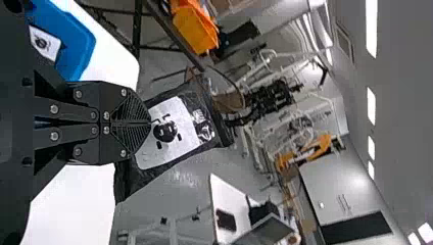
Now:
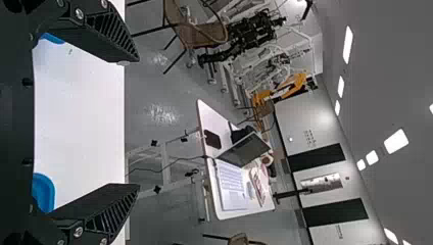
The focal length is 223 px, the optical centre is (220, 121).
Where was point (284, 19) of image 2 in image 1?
[301, 86]
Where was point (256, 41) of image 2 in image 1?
[275, 106]
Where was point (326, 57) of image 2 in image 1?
[350, 118]
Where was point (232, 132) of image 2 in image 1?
[250, 208]
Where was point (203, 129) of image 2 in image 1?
[215, 209]
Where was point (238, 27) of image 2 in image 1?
[257, 93]
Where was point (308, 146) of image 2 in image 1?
[344, 214]
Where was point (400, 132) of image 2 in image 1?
out of view
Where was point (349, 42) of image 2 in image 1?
[372, 103]
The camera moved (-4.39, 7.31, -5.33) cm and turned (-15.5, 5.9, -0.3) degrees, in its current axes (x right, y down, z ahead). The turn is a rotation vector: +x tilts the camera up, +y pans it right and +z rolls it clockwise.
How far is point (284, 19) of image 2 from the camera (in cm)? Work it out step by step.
In image 1: (301, 86)
Lens distortion: small
Without the rotation = (301, 86) rotated by (15.5, -5.9, 0.3) degrees = (282, 22)
Shift in y = 22 − 19 = 3 px, too small to triangulate
Depth ≈ 291.9 cm
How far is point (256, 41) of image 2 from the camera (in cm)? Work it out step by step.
In image 1: (275, 106)
Lens distortion: small
Without the rotation = (275, 106) rotated by (15.5, -5.9, 0.3) degrees = (254, 44)
Shift in y = 44 − 41 = 3 px, too small to triangulate
Depth ≈ 320.0 cm
